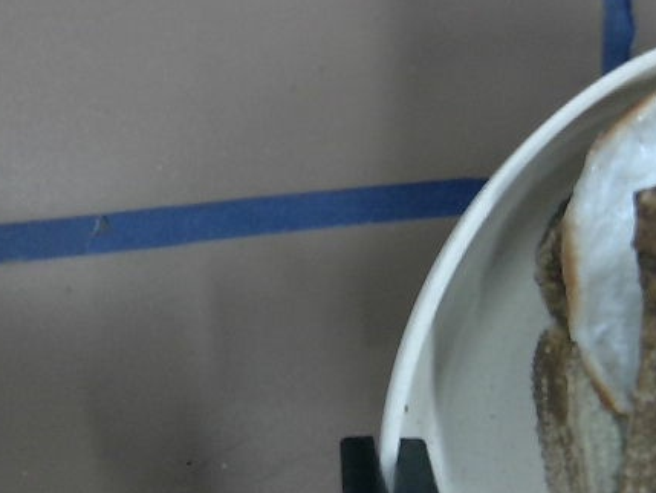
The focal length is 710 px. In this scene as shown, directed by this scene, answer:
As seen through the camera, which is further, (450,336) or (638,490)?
(450,336)

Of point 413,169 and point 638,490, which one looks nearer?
point 638,490

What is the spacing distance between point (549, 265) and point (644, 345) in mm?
30

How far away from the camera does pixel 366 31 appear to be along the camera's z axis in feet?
0.621

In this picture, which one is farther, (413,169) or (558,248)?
(413,169)

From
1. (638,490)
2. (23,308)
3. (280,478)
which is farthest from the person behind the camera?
(280,478)

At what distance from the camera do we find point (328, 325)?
0.672 ft

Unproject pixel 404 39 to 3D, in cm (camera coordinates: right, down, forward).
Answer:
(2.1, -5.6, 19.2)

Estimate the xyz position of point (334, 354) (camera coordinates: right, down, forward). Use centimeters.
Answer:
(0.2, 3.1, 20.7)

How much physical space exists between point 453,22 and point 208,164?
77mm

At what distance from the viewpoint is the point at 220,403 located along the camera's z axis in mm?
204

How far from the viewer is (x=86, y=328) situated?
0.192m

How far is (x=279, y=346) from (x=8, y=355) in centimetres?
7.3

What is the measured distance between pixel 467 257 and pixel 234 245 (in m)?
0.063

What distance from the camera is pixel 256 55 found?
185 mm

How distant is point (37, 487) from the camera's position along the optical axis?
0.653 ft

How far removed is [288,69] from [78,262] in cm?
7.6

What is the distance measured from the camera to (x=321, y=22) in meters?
0.187

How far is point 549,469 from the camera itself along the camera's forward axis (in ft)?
0.613

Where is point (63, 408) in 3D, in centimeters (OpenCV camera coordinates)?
(-7.3, 4.4, 19.6)

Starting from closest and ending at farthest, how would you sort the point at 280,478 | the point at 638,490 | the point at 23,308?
the point at 638,490, the point at 23,308, the point at 280,478

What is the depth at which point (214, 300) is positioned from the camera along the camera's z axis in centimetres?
19.7

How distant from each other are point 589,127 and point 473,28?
42 mm
